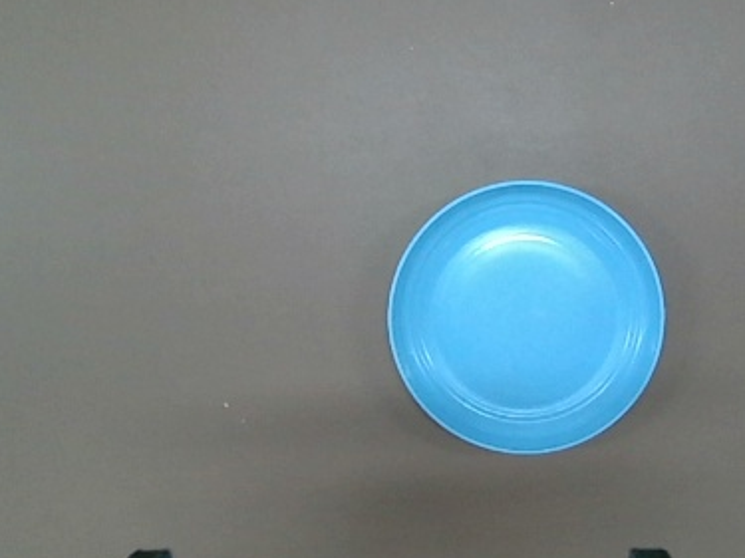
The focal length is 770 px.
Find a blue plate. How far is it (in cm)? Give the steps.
Location: (527, 308)
Opposite edges: (430, 220), (623, 413)
Span in pixels = √((623 - 430)² + (413 - 220)²) = 273 px
Actual span ≈ 19.6 cm
Depth = focal length · actual span / span in pixels = 770 · 19.6 / 273 = 55.3 cm
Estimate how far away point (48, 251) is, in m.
0.59
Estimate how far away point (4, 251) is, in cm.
58.7
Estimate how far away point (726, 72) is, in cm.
56.1
